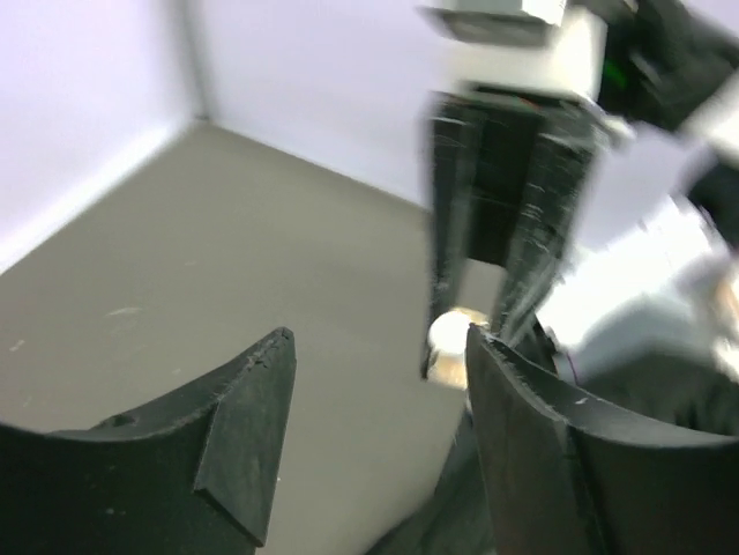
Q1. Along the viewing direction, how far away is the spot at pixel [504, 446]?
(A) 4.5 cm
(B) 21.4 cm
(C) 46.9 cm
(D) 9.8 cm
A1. D

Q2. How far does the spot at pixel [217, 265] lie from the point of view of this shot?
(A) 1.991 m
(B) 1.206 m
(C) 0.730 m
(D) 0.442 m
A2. C

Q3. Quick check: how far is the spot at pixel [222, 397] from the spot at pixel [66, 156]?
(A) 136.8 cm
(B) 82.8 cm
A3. B

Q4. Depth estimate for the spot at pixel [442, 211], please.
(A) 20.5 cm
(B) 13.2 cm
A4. A

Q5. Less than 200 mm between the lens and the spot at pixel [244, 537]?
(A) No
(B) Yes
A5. B

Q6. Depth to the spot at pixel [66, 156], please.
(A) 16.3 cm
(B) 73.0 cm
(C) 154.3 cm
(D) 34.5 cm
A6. B

